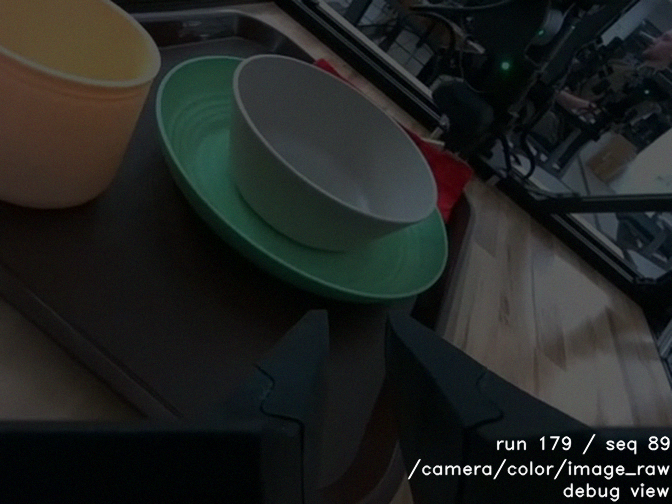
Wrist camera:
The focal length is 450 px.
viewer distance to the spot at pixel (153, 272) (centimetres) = 25.8
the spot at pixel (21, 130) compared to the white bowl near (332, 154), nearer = spot at pixel (21, 130)
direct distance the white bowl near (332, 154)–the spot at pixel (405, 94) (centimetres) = 34.2
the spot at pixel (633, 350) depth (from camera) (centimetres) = 59.0
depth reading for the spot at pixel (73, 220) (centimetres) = 24.9
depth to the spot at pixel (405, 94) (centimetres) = 69.9
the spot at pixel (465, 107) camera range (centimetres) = 48.4
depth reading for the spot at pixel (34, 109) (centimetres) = 18.3
